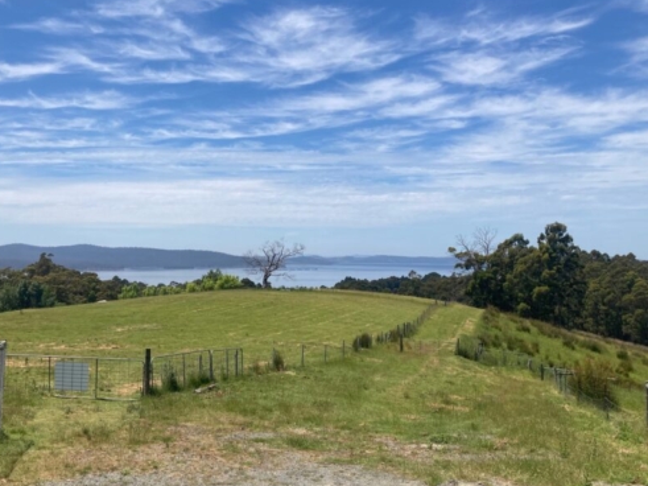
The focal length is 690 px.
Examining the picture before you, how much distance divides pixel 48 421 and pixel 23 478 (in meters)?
5.56

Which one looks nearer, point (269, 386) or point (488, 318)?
point (269, 386)

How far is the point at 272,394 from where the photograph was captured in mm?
22373

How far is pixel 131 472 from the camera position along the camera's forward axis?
1216cm

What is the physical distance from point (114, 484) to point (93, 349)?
28820 mm

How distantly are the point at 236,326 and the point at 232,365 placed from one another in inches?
999

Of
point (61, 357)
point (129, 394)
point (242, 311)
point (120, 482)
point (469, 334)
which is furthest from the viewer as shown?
point (242, 311)

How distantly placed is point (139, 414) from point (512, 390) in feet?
47.9

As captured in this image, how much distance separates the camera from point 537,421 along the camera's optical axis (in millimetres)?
17768

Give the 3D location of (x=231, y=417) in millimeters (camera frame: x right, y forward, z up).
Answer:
(-2437, 18182, -4603)

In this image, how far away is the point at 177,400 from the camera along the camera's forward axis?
2028cm

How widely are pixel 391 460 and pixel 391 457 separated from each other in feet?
0.94

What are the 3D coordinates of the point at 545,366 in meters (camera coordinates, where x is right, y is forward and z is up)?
(10.86, 34.56, -6.06)

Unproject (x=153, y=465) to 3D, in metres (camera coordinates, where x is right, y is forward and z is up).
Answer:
(-3.14, 12.70, -4.10)

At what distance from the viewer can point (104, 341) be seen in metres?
43.2

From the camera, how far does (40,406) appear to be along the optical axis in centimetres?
1890

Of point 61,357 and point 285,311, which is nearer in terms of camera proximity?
point 61,357

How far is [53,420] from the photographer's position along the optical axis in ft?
55.3

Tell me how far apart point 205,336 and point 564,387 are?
2798 centimetres

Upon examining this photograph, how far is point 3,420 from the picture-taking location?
16.1m

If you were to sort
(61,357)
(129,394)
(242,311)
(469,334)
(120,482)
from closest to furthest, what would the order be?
(120,482) → (129,394) → (61,357) → (469,334) → (242,311)

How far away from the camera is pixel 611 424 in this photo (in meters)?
17.1

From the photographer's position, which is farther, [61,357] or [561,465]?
[61,357]
